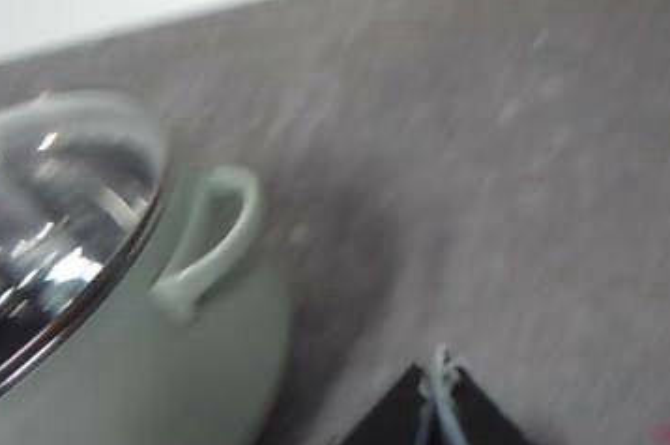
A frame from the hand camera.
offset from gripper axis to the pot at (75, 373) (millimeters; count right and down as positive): -140, 99
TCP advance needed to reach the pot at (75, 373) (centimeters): 16.5
